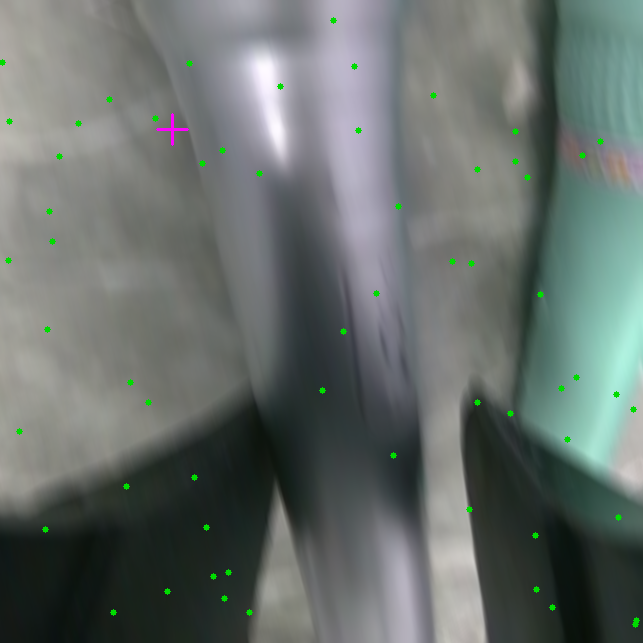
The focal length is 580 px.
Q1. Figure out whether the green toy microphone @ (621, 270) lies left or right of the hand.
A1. Right.

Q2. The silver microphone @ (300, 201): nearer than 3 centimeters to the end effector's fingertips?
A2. No.

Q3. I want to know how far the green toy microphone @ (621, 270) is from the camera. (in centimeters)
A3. Approximately 14.0 centimeters.

